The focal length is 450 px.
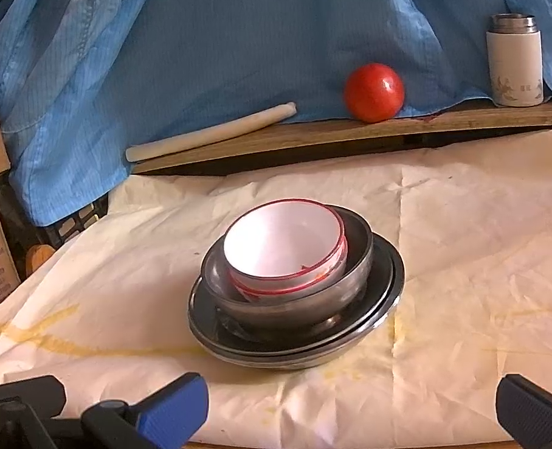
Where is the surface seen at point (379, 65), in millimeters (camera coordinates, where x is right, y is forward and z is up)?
(116, 502, 189)

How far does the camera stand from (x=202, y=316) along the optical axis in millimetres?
336

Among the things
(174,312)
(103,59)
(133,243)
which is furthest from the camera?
(133,243)

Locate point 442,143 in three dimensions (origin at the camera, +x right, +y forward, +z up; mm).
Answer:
(207, 538, 106)

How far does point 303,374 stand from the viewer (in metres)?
0.29

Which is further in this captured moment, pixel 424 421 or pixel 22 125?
pixel 22 125

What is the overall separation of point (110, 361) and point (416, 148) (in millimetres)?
430

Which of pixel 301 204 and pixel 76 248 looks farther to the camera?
pixel 76 248

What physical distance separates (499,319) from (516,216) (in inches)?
6.08

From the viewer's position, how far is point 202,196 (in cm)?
61.8

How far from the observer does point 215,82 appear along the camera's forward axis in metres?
0.59

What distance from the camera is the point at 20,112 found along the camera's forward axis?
0.43 m

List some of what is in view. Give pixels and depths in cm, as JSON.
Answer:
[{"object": "white flask", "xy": [515, 61], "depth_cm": 44.9}, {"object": "red ball", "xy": [372, 91], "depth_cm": 49.5}, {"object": "steel bowl", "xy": [295, 306], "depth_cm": 28.4}, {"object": "white roll", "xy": [213, 132], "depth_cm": 59.0}]

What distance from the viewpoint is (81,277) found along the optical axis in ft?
1.61

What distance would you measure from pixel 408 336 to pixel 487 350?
0.188 ft

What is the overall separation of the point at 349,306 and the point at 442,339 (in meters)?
0.07

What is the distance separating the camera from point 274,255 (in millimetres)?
319

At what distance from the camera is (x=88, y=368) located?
0.33 metres
